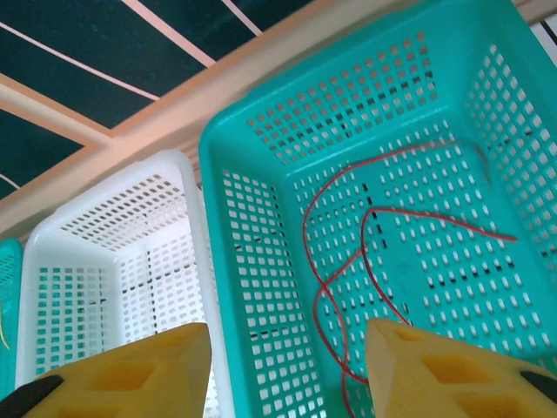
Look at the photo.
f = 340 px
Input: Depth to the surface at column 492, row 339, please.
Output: 26.7 cm
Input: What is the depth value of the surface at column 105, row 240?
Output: 45.3 cm
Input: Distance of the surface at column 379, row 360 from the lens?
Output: 8.1 cm
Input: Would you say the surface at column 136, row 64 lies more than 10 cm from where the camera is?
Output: yes
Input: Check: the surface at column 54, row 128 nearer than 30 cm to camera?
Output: no
